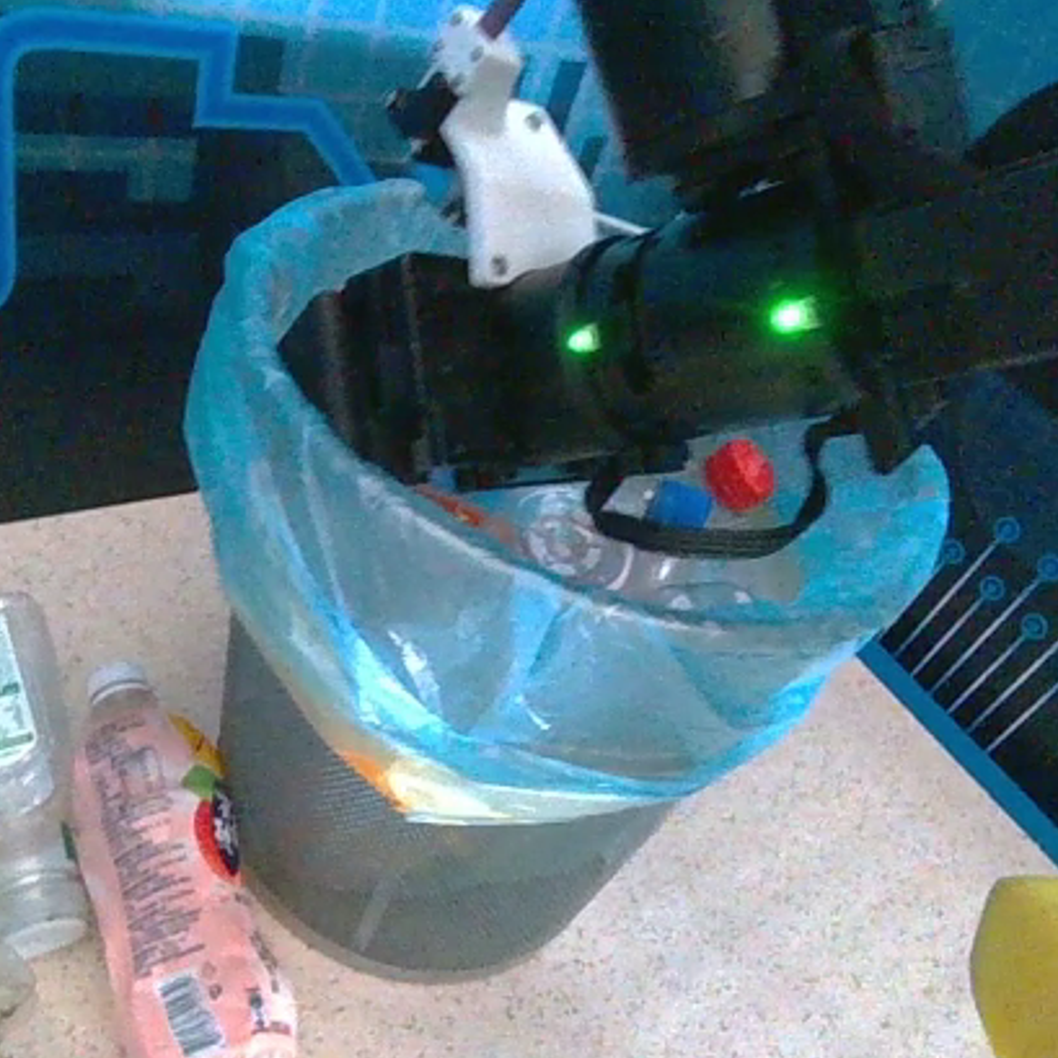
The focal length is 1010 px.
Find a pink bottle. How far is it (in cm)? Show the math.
Location: (208, 1010)
Endpoints: (97, 911), (237, 873)
Apparent span = sqrt((237 - 97)**2 + (911 - 873)**2) = 145 px
Actual span ~ 5.8 cm
Distance from the camera = focal length * actual span / apparent span = 1010 * 5.8 / 145 = 40.4 cm
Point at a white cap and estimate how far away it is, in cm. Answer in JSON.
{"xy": [109, 676], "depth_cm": 49.4}
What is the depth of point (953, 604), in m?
0.72
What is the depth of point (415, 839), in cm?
38.3
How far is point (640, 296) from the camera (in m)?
0.24
